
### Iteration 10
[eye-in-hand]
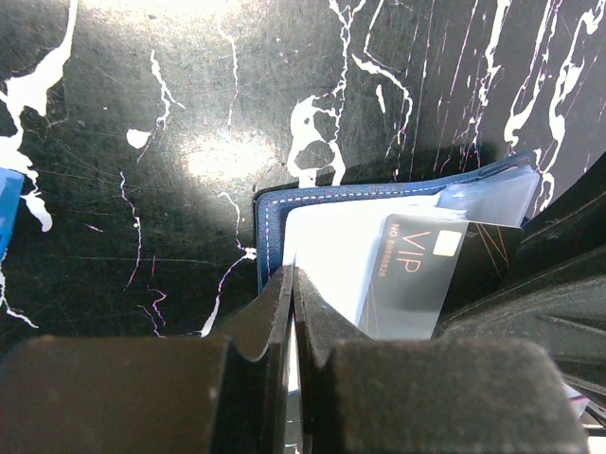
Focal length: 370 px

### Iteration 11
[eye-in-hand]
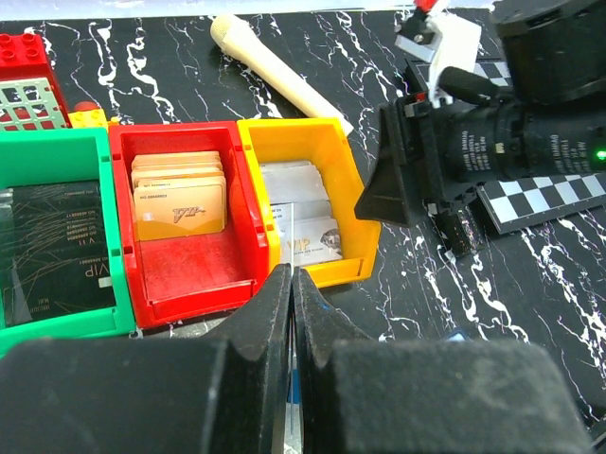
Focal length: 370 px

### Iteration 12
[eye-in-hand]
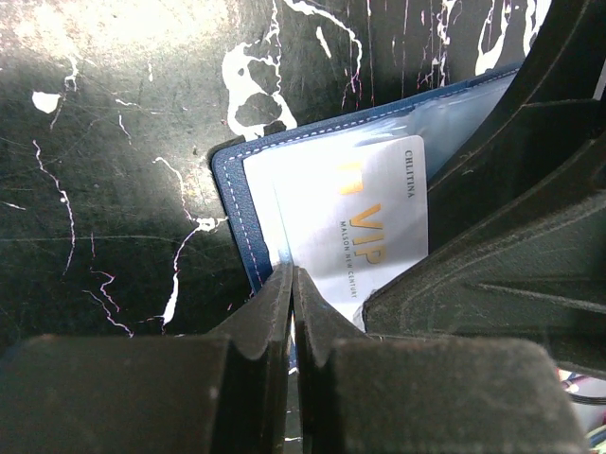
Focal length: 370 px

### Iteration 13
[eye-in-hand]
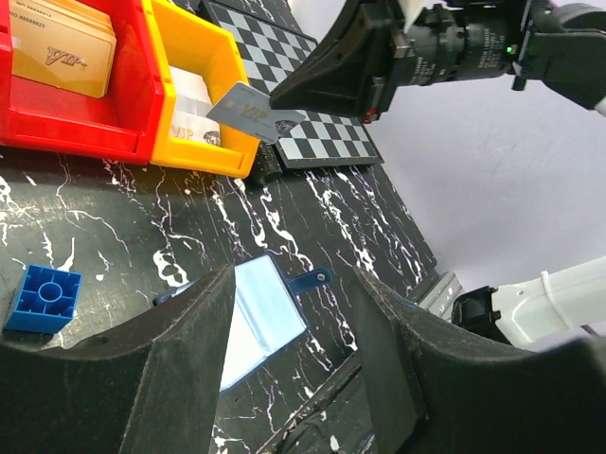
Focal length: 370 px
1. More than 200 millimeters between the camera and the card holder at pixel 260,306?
yes
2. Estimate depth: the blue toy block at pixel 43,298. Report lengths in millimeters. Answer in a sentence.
The distance from the camera to the blue toy block at pixel 43,298 is 239 millimeters.
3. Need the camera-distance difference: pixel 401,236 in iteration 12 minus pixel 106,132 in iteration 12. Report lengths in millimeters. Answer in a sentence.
The camera's distance to pixel 401,236 in iteration 12 is greater than its distance to pixel 106,132 in iteration 12 by 41 millimeters.
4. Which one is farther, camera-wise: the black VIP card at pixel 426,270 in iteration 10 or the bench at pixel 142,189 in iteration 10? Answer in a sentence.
Of the black VIP card at pixel 426,270 in iteration 10 and the bench at pixel 142,189 in iteration 10, the one farther from the camera is the black VIP card.
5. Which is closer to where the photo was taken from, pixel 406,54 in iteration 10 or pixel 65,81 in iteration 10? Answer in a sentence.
Looking at pixel 406,54 in iteration 10 and pixel 65,81 in iteration 10, the camera sits closer to pixel 65,81 in iteration 10.
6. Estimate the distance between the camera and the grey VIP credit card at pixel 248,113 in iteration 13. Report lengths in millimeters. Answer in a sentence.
The depth of the grey VIP credit card at pixel 248,113 in iteration 13 is 349 millimeters.
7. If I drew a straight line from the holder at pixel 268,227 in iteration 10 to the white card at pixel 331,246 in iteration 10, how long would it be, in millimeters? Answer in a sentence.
Measured in 3D, the distance from the holder at pixel 268,227 in iteration 10 to the white card at pixel 331,246 in iteration 10 is 29 millimeters.
